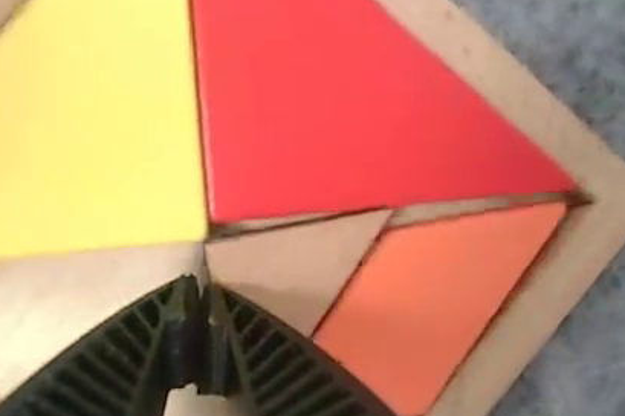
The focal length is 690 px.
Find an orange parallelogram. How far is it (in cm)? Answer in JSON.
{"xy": [433, 292], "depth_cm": 12.8}
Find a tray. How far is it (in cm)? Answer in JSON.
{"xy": [608, 239], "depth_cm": 13.2}
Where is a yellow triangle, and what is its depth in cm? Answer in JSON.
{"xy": [58, 132], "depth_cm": 12.1}
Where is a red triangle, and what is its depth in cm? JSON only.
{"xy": [317, 84], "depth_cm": 12.5}
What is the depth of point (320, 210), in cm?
12.5
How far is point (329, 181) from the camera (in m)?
0.125
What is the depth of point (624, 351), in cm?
14.0
